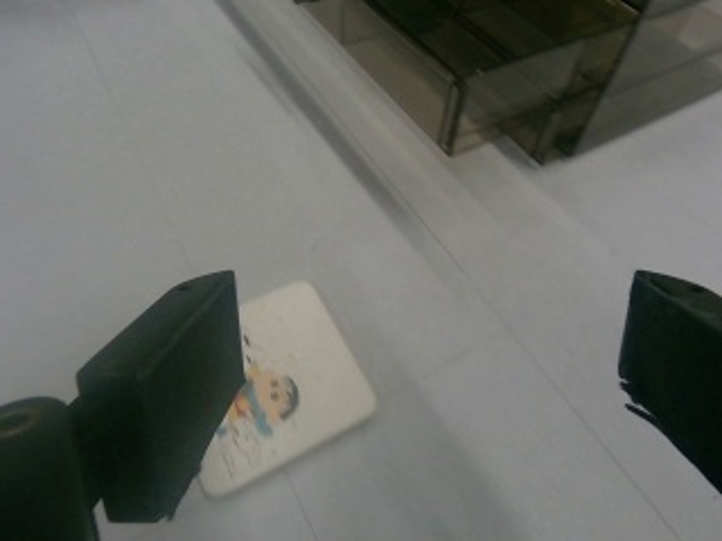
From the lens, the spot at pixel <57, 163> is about 0.22 m away.
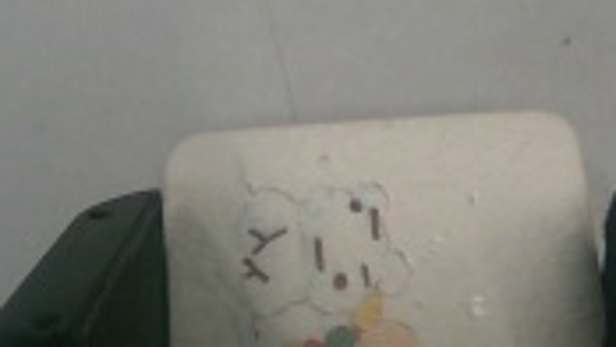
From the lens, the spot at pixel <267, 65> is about 0.13 m away.
